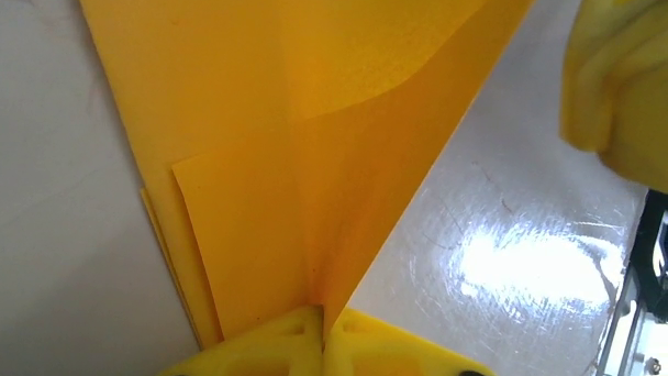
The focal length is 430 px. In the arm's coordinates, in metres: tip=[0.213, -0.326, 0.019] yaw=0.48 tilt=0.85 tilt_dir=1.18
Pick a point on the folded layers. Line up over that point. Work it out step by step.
Folded layers: at (294, 69)
Going straight down, the gripper lands at: (309, 323)
Gap right in the picture ≈ -0.006 m
Gap up in the picture ≈ 0.056 m
Picture right, in the arm's axes = (cos(yaw), sin(yaw)) = (cos(0.48), sin(0.48)) = (0.887, 0.462)
Picture up, in the arm's axes = (-sin(yaw), cos(yaw)) = (-0.462, 0.887)
Move = gap right × picture right + gap up × picture up = -0.006 × (0.887, 0.462) + 0.056 × (-0.462, 0.887) = (-0.031, 0.047) m
New position = tip + move = (0.213, -0.326) + (-0.031, 0.047) = (0.182, -0.279) m
Length of the move = √((-0.031)² + 0.047²) = 0.056 m
Lined up already (within 0.02 m)? 0.056 ≥ 0.02, so no
